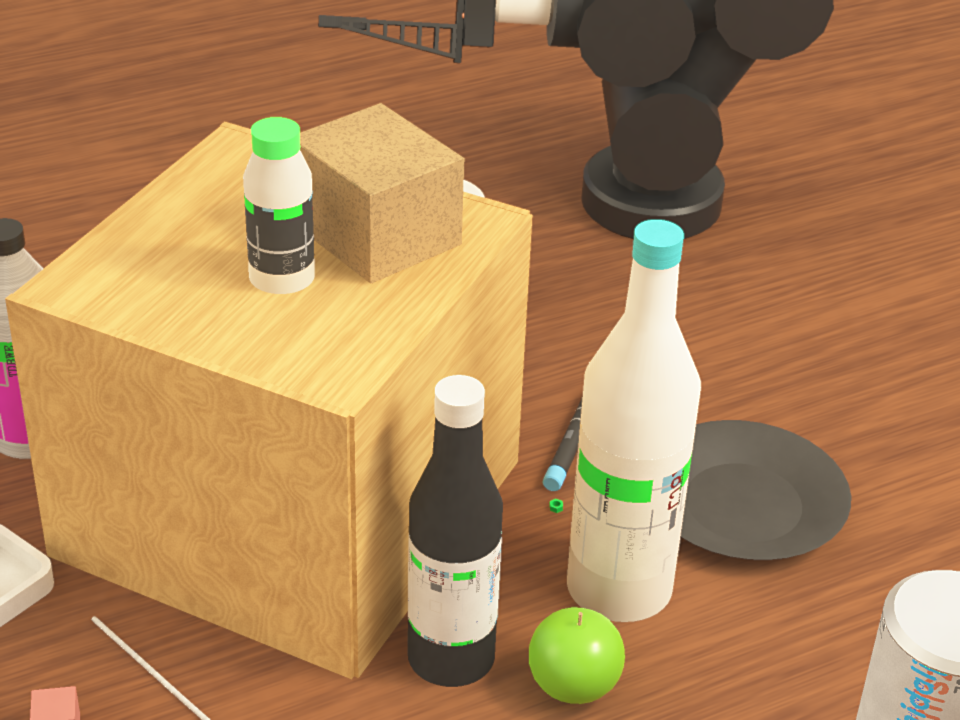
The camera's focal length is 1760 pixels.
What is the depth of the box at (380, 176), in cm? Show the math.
Physical size ≈ 11.2 cm
Endpoints: (357, 112), (413, 264)
Size in the image = √((413 - 357)² + (264 - 112)²) = 162 px
Distance = focal length × physical size / size in the image = 1760 × 11.2 / 162 = 121.7 cm
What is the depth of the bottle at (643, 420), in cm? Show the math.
Physical size ≈ 7.4 cm
Endpoints: (581, 413), (694, 427)
Size in the image = √((694 - 581)² + (427 - 413)²) = 114 px
Distance = focal length × physical size / size in the image = 1760 × 7.4 / 114 = 114.2 cm
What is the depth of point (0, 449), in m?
1.351
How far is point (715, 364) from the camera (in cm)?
147.0
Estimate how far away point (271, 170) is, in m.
1.089
